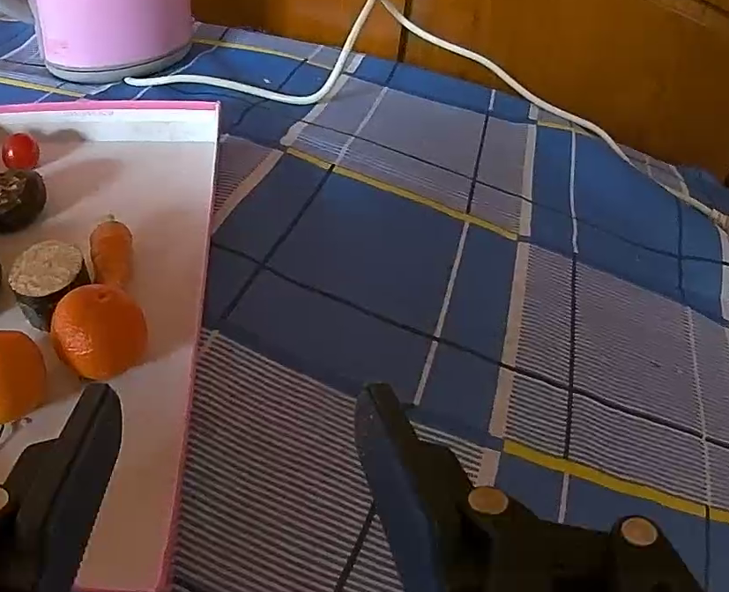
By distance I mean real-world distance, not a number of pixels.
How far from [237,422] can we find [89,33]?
34.2 cm

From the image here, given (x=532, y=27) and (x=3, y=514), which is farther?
(x=532, y=27)

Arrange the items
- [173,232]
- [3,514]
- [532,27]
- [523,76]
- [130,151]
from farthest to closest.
[523,76], [532,27], [130,151], [173,232], [3,514]

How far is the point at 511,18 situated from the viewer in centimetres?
45.0

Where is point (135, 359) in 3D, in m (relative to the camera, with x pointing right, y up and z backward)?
(-0.086, -0.026, -0.192)

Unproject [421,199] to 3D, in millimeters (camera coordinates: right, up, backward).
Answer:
(38, 60, -342)

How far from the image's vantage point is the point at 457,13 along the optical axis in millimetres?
463

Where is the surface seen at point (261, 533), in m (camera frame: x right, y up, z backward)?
(-0.032, -0.084, -0.175)

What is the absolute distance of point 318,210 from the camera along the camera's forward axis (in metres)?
0.313

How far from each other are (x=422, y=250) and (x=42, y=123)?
26.2 centimetres

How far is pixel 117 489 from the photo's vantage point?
170 millimetres

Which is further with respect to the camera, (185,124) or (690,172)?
(690,172)

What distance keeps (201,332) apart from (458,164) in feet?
0.771

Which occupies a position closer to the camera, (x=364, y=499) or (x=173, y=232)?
(x=364, y=499)

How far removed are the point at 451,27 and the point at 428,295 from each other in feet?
1.055

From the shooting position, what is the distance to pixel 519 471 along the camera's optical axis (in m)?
0.218

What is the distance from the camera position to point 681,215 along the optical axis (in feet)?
1.183

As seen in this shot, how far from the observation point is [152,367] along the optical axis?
0.685 ft

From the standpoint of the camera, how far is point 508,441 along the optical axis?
229mm

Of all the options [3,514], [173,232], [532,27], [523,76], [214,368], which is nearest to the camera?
[3,514]

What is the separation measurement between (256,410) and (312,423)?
0.023 m

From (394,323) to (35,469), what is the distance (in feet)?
0.666

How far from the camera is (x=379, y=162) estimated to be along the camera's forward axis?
1.189ft
